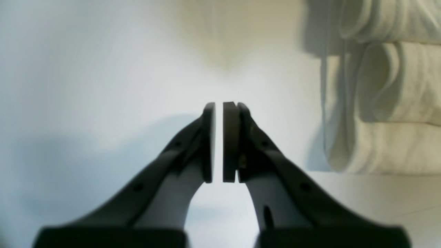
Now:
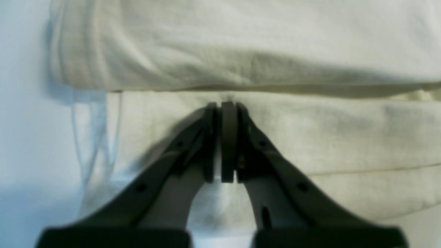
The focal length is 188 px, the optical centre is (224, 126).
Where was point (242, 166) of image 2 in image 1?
on the gripper
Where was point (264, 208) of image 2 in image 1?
on the gripper
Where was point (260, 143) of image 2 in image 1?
on the gripper
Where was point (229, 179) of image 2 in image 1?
on the gripper
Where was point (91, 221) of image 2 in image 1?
on the gripper
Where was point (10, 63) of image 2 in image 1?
out of view
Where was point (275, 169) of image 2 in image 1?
on the gripper
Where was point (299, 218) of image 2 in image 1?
on the gripper
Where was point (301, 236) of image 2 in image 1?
on the gripper
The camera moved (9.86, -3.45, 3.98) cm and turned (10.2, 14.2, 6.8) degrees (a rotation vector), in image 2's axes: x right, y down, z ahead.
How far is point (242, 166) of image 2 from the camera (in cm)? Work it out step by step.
In image 1: it moves with the camera, so can't triangulate
Depth: about 9.6 cm
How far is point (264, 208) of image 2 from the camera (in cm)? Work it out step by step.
In image 1: it moves with the camera, so can't triangulate
Depth: about 8.2 cm
